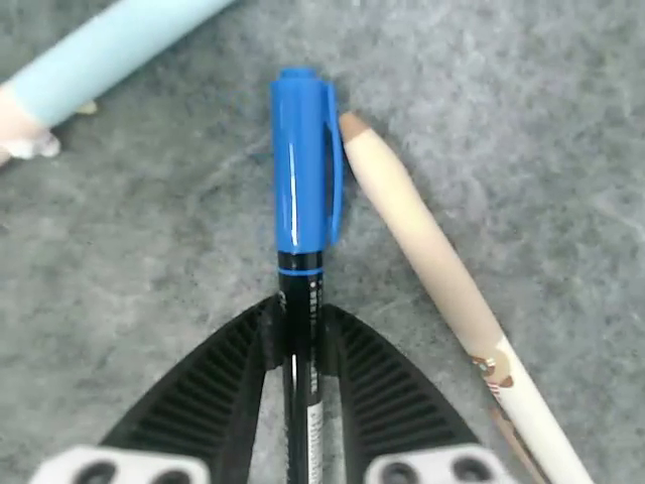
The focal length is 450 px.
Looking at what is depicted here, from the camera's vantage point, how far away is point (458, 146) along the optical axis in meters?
0.116

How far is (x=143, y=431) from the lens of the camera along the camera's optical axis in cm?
8.2

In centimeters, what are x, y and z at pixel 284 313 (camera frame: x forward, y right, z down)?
(11.9, -1.2, 1.8)

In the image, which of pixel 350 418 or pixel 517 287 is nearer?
pixel 350 418

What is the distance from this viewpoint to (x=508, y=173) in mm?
117

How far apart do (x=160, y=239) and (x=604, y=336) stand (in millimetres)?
126

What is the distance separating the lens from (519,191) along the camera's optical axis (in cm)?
11.8

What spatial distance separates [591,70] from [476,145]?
34 millimetres

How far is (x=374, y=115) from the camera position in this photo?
0.114 meters

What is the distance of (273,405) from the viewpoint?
0.420 feet

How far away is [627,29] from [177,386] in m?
0.134

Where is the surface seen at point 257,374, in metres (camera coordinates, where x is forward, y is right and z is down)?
(0.108, -0.018, 0.031)

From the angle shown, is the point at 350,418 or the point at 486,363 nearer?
the point at 350,418

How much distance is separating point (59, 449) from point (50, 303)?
44mm

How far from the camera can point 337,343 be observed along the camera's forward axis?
0.111 metres

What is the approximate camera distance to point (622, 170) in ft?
0.392

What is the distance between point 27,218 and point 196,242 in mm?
43

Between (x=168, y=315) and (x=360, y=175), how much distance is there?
0.063 m

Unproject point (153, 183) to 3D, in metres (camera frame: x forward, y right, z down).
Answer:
(0.117, -0.046, -0.015)

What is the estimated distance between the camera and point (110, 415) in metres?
0.128
